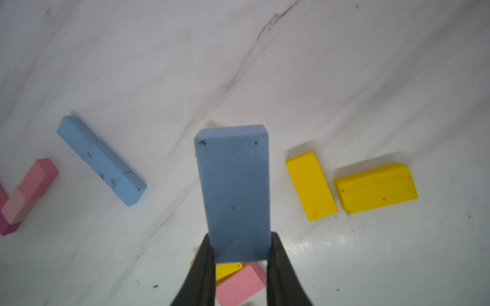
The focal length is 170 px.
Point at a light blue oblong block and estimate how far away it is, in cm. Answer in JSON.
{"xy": [232, 150], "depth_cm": 6.7}
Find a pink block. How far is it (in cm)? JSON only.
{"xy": [247, 282], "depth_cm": 19.3}
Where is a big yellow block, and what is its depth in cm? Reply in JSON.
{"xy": [225, 269], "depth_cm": 19.8}
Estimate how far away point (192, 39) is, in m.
0.207
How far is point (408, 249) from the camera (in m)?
0.170
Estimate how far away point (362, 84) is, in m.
0.172
